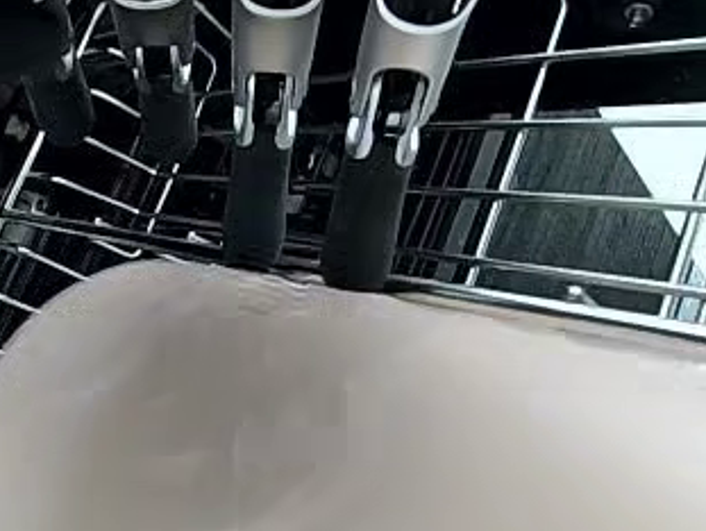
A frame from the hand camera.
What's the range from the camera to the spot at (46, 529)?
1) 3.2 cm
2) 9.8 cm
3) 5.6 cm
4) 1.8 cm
2)
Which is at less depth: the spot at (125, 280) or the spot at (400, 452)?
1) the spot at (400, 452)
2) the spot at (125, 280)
1)
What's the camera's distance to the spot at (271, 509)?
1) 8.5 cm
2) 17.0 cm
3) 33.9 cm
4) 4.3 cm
1)
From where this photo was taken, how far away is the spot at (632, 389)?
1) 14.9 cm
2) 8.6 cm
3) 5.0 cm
2)
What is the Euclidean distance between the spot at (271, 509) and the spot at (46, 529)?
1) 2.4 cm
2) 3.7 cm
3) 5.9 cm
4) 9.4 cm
2)
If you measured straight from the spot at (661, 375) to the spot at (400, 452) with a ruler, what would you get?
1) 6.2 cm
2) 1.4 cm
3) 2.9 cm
3)
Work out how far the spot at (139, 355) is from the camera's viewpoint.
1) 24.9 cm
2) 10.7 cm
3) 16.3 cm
2)
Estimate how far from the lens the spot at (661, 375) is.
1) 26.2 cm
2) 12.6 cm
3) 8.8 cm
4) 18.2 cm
3)
